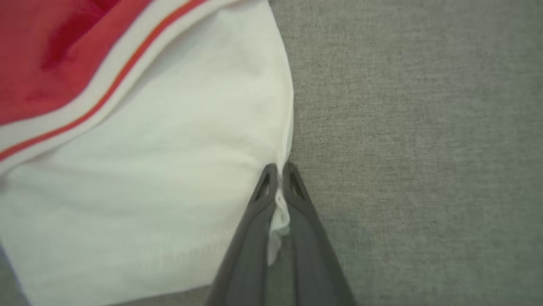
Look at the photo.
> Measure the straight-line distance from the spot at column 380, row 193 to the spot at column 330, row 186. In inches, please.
0.8
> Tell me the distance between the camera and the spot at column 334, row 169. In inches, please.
3.5
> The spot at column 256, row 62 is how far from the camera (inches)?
3.8
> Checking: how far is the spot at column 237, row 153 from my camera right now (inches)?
3.6
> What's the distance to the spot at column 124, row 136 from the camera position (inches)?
3.8
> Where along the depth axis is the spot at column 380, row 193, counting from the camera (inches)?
3.4
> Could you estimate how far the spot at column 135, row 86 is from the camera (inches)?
3.9
